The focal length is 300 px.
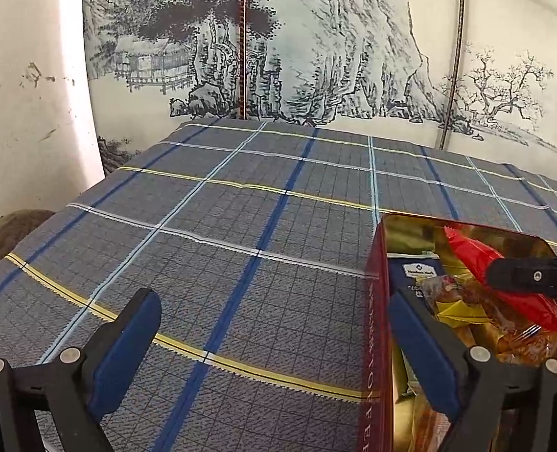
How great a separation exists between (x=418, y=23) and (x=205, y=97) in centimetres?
53.9

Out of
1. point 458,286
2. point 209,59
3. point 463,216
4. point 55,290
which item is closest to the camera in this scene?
point 458,286

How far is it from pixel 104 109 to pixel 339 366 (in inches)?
35.30

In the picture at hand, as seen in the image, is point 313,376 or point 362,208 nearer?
point 313,376

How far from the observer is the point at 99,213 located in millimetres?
296

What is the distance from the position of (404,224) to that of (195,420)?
0.205 metres

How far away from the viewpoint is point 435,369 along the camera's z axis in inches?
3.16

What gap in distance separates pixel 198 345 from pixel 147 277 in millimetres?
79

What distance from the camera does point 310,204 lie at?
329 mm

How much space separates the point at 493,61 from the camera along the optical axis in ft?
1.612

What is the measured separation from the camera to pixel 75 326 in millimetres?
176

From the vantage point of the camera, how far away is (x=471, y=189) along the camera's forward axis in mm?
389

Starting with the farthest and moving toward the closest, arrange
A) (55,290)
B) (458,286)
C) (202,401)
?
(55,290) → (458,286) → (202,401)

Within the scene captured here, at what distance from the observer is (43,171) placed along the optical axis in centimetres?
69.2

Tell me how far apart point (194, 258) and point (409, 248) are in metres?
0.185

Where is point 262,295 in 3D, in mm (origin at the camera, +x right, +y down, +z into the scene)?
(-12, 52, 220)

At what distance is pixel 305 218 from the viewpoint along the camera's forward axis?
0.308 metres

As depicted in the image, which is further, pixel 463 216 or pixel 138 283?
pixel 463 216

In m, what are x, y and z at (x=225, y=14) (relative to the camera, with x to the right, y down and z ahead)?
(-0.120, -0.476, 0.552)

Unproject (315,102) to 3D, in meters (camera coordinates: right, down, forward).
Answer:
(0.087, -0.284, 0.652)

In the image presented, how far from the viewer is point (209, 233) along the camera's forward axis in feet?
0.919

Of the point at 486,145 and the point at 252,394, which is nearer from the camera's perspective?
the point at 252,394

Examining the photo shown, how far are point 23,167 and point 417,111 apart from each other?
1.059 m
